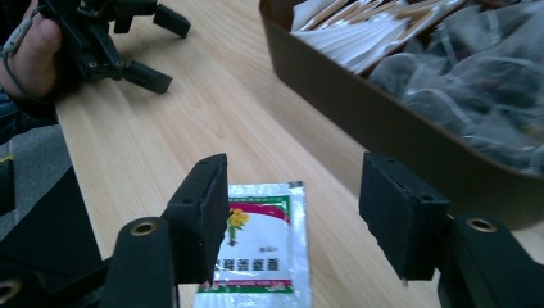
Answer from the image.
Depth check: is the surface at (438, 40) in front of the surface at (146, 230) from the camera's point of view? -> nope
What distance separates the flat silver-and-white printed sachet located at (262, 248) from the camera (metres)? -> approximately 0.184 m
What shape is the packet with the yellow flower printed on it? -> It is a flat rectangle.
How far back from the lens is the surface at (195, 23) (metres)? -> approximately 0.361 m
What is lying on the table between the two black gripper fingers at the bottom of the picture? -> A small printed sachet
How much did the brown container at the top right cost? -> The photo doesn't show its price, so I can't tell.
